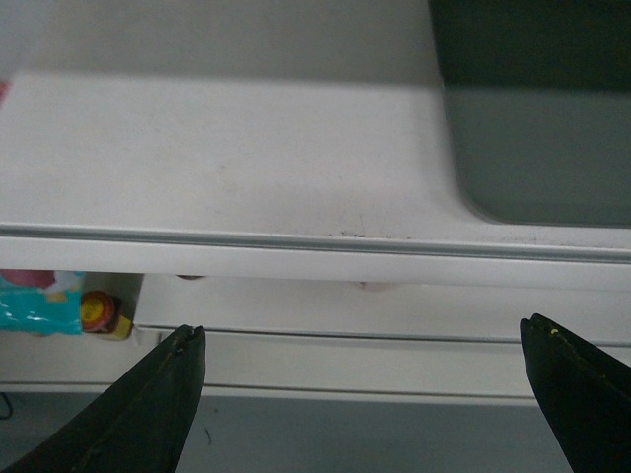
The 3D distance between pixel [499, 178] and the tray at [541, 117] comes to 2.7 inches.
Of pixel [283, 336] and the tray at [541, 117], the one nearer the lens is the tray at [541, 117].
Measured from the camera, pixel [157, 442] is 3.1 inches away.
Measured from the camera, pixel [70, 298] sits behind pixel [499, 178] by 7.4 inches.
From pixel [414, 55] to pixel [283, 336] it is 13.9 inches.
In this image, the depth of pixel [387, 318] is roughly 20.4 inches.
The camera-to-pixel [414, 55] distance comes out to 12.3 inches.
